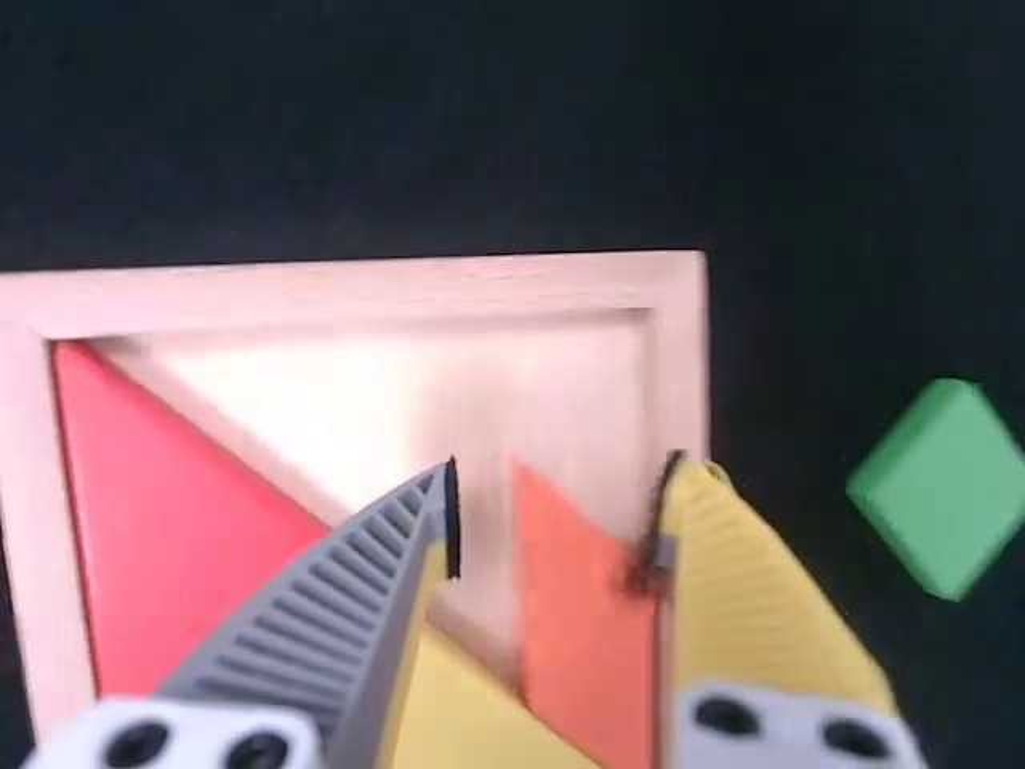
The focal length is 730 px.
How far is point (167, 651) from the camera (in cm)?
12.3
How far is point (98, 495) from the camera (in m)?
0.119
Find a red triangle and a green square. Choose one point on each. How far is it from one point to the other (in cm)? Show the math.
Red triangle: at (588, 633), depth ≈ 14.3 cm
Green square: at (940, 487), depth ≈ 15.1 cm
Gap in the image plane ≈ 7.9 cm
Depth gap = 15.1 − 14.3 = 0.8 cm
Straight-line distance = √(gap in the image plane² + depth gap²) = √(7.9² + 0.8²) = 7.9 cm
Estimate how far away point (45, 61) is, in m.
0.114
